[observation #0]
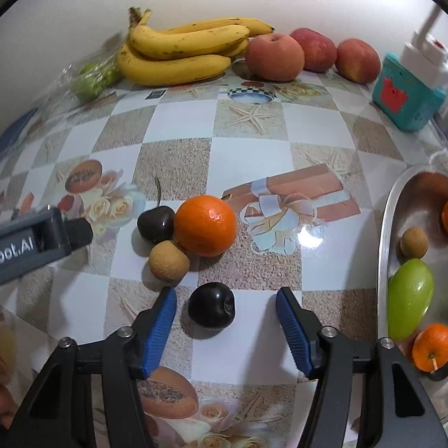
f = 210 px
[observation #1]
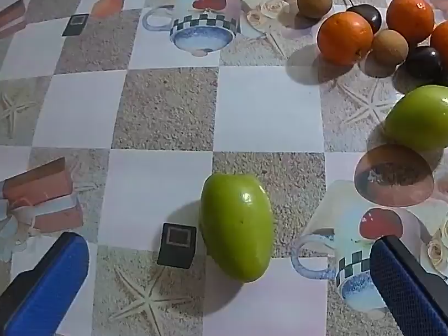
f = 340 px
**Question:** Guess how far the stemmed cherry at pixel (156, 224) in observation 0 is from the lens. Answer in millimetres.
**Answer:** 127 mm

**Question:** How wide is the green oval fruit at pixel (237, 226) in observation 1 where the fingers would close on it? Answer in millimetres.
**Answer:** 36 mm

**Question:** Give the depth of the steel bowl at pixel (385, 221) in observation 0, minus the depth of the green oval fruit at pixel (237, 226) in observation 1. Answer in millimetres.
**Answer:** -52 mm

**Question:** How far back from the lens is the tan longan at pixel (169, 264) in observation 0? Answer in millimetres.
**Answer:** 116 mm

